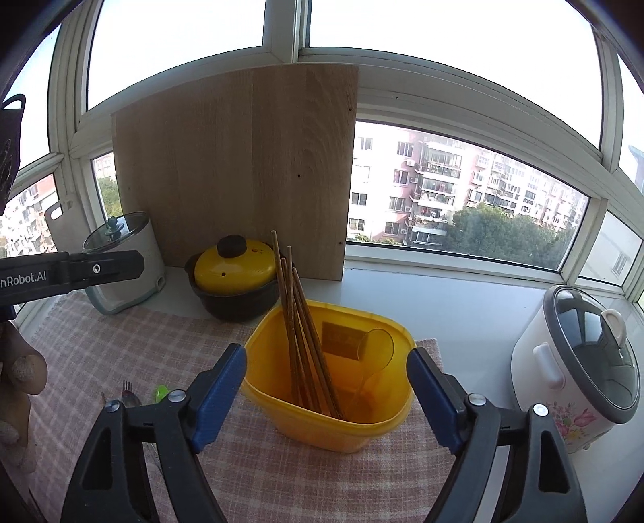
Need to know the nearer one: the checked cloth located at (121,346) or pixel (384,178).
That would be the checked cloth located at (121,346).
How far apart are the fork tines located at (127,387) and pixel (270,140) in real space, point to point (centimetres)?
They're about 47.1 centimetres apart.
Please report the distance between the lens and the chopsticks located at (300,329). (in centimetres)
About 24.0 centimetres from the camera.
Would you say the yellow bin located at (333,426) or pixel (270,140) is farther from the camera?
Pixel (270,140), it's more distant.
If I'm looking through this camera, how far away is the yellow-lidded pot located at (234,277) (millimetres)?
About 358 millimetres.
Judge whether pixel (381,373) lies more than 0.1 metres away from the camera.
Yes.
